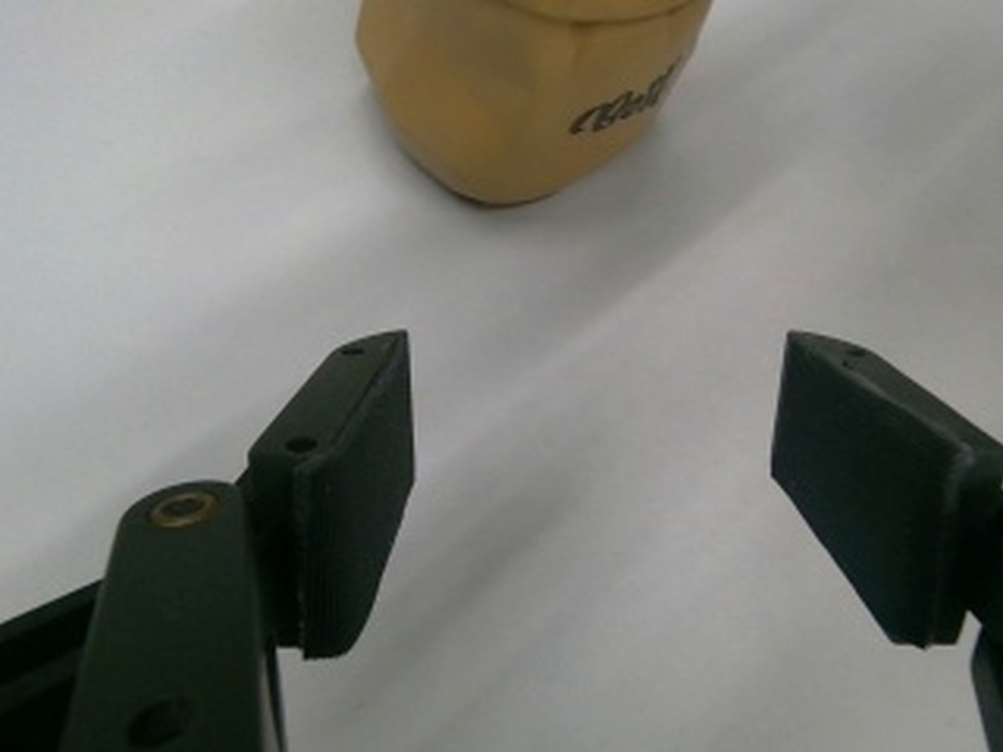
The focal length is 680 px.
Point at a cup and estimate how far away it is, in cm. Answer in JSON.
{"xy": [531, 86], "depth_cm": 13.8}
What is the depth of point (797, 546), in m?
0.165
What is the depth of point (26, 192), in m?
0.155
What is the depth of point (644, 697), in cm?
14.6
